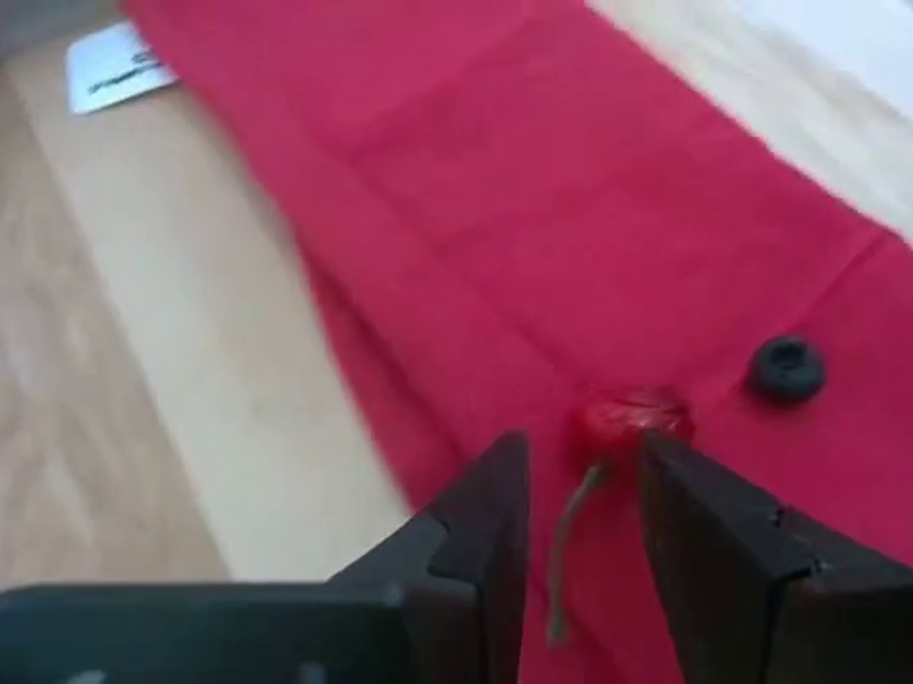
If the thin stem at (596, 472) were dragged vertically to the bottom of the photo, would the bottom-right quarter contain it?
Yes.

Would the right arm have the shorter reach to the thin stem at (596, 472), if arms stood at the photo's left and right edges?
Yes.

